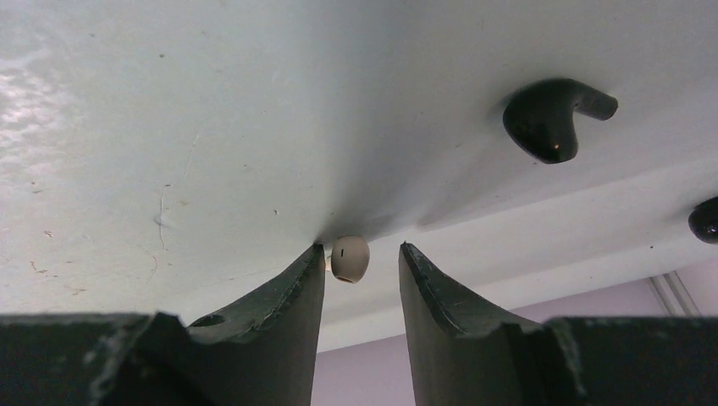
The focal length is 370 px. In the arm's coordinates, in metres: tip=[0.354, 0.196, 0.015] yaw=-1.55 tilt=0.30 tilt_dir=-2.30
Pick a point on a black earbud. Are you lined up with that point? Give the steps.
Black earbud: pixel (542, 106)
Going straight down, the gripper lands at: (360, 246)
Error right in the image ~ 0.040 m
Error up in the image ~ 0.079 m
Image right, in the arm's axes = (cos(yaw), sin(yaw)) = (cos(-1.55), sin(-1.55)) = (0.021, -1.000)
Image up, in the arm's axes = (-sin(yaw), cos(yaw)) = (1.000, 0.021)
Move = error right * image right + error up * image up = 0.040 * (0.021, -1.000) + 0.079 * (1.000, 0.021) = (0.080, -0.038) m
New position = tip + move = (0.354, 0.196) + (0.080, -0.038) = (0.434, 0.158) m
Distance to move = sqrt(0.080**2 + (-0.038)**2) = 0.089 m
Lined up (within 0.02 m)? 0.089 >= 0.02, so no
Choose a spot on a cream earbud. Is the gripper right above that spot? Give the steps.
Cream earbud: pixel (350, 251)
Going straight down, the gripper lands at: (360, 246)
Error right in the image ~ -0.005 m
Error up in the image ~ 0.008 m
Image right, in the arm's axes = (cos(yaw), sin(yaw)) = (cos(-1.55), sin(-1.55)) = (0.021, -1.000)
Image up, in the arm's axes = (-sin(yaw), cos(yaw)) = (1.000, 0.021)
Move = error right * image right + error up * image up = -0.005 * (0.021, -1.000) + 0.008 * (1.000, 0.021) = (0.008, 0.005) m
New position = tip + move = (0.354, 0.196) + (0.008, 0.005) = (0.362, 0.201) m
Distance to move = sqrt(0.008**2 + 0.005**2) = 0.009 m
Lined up (within 0.02 m)? 0.009 < 0.02, so yes
